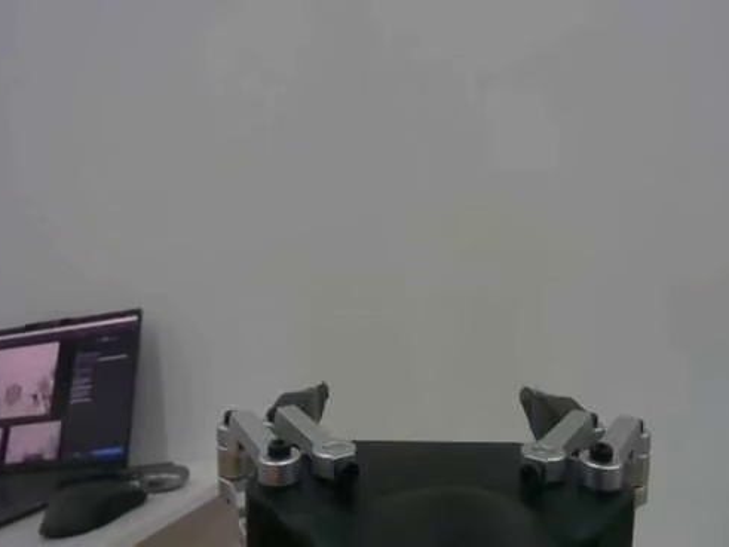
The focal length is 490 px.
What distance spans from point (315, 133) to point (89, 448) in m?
0.583

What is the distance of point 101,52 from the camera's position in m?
0.899

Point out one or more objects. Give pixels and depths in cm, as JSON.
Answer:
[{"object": "laptop", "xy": [34, 393], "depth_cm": 81.8}]

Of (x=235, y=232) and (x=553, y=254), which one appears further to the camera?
(x=235, y=232)

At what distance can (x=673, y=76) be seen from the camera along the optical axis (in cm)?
63.3

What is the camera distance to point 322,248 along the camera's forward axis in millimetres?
755

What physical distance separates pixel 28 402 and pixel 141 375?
17.8 cm

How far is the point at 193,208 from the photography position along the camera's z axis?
822mm

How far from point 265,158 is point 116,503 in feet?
1.669

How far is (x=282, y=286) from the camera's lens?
768 millimetres

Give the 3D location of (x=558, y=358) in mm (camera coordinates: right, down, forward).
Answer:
(267, 117, 648)

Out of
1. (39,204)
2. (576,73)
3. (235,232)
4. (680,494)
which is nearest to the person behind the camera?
(680,494)

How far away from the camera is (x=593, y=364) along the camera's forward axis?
635mm

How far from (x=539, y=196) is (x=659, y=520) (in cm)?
45.7

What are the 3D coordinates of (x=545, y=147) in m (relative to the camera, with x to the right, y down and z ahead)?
(0.258, -0.179, 0.675)

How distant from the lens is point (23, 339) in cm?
85.5

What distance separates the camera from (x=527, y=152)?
0.682 metres

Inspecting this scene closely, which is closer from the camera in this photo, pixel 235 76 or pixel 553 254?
pixel 553 254
